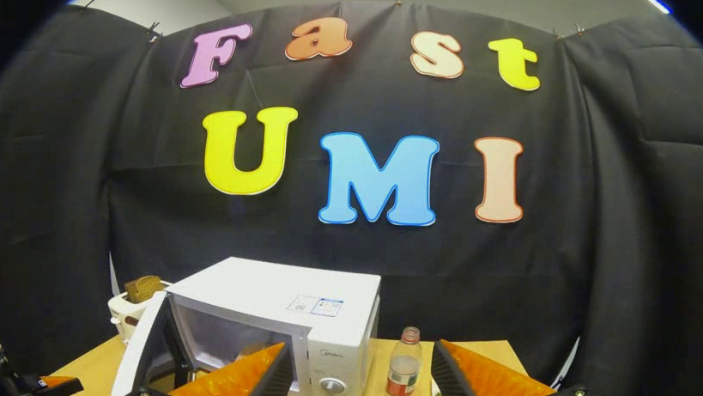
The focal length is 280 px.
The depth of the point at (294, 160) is 0.791 meters.
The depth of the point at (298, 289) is 0.492 meters.
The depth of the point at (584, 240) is 0.630 meters.
